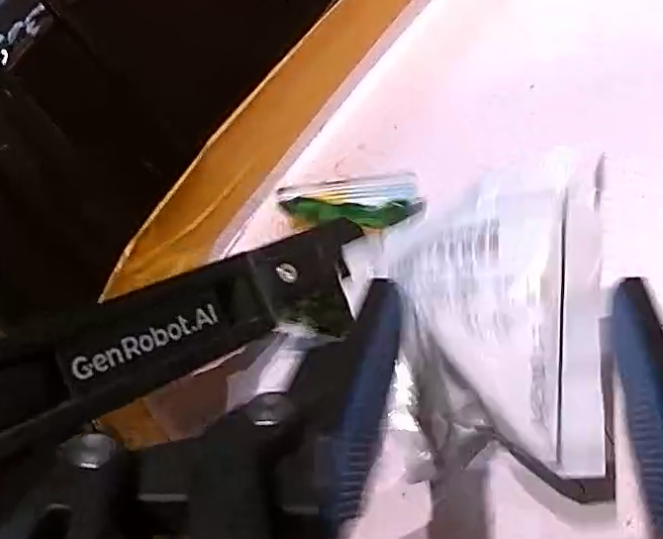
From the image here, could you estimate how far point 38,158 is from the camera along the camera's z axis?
847mm

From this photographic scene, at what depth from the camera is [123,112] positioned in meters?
0.990

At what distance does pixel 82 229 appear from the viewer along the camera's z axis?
932 mm

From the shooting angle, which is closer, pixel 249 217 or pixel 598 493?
pixel 598 493

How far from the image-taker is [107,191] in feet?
3.065

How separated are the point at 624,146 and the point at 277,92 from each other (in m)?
0.167

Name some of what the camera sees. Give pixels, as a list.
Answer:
- white-and-silver packet (500, 283)

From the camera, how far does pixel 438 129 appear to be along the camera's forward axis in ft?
0.831

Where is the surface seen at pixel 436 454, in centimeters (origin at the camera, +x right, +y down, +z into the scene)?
(2.8, 5.4, 16.9)

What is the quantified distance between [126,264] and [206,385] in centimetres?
6.6

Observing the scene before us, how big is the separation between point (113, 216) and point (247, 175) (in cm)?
74.4

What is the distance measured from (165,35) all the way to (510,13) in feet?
3.001

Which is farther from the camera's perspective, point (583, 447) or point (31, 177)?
point (31, 177)

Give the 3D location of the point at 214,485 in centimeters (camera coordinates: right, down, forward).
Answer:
(-1.7, 2.9, 7.8)

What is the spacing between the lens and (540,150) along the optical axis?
214 mm

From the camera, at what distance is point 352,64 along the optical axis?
11.92 inches

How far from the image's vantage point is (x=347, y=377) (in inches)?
3.90

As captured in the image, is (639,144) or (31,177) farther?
(31,177)
